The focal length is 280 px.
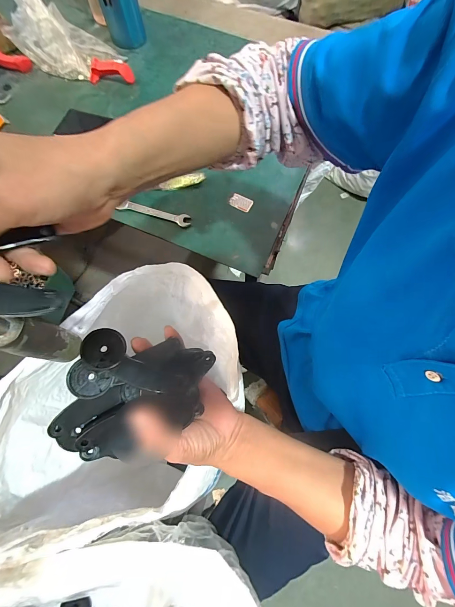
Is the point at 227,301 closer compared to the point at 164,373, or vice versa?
the point at 164,373

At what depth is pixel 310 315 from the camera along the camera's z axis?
422 millimetres

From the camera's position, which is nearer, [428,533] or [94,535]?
[428,533]

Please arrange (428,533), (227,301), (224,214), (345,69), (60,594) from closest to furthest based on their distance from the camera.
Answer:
(345,69) → (428,533) → (60,594) → (224,214) → (227,301)

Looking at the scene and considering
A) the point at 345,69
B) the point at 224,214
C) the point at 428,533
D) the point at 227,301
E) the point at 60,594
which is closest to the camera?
the point at 345,69

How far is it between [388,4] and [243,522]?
1570 millimetres

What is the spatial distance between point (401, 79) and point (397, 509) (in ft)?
1.112

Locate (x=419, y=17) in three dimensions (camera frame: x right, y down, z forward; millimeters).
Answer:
(118, -174, 164)

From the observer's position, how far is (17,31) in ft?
1.764

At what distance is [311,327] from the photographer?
403 millimetres

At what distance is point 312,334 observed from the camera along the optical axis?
39.6 cm

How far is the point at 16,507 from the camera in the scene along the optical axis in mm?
387

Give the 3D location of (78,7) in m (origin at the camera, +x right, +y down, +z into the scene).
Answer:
(-0.314, -0.631, 0.628)

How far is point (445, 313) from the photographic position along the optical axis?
172 millimetres

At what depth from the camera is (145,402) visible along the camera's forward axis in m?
0.230

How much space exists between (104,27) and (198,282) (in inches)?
23.93

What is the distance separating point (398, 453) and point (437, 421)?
60 mm

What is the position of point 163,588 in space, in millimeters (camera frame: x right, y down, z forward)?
(-65, 299, 302)

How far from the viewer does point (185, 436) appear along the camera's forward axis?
0.819 feet

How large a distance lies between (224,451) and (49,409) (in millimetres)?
356

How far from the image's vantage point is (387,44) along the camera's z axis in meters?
0.175

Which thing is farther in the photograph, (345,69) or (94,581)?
(94,581)

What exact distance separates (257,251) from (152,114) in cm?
30.8
